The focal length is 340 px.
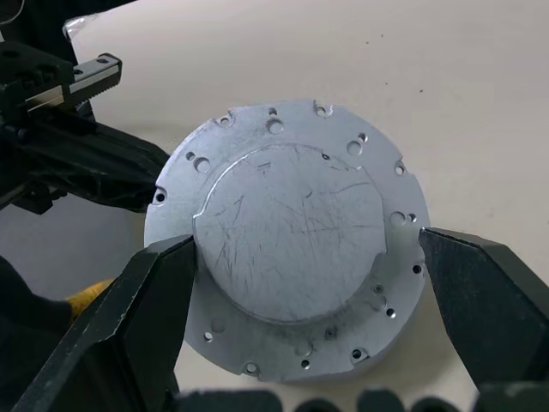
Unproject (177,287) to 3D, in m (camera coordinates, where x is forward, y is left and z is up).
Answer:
(0.082, 0.023, -0.020)

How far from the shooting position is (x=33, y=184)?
0.150 meters

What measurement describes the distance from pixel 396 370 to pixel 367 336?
3.7 centimetres

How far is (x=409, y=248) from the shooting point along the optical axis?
0.101 m

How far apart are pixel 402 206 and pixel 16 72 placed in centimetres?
15.0

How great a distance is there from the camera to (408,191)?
0.103m

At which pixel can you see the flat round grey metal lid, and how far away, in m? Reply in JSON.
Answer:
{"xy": [288, 244], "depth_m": 0.096}

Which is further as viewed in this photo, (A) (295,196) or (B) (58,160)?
(B) (58,160)

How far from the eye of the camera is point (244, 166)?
10.0cm

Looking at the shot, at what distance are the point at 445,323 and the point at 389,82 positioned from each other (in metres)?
0.203

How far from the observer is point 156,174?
13.3 centimetres

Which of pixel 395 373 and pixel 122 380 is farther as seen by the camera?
pixel 395 373

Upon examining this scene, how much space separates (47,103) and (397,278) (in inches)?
5.91

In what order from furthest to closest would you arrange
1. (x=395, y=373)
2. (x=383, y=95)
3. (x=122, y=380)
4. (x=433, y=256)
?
(x=383, y=95), (x=395, y=373), (x=433, y=256), (x=122, y=380)

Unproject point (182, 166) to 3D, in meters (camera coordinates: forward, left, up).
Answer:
(0.105, 0.027, 0.013)

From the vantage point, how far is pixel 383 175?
103 millimetres

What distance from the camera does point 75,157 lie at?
13.2 cm

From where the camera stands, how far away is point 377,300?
98 millimetres
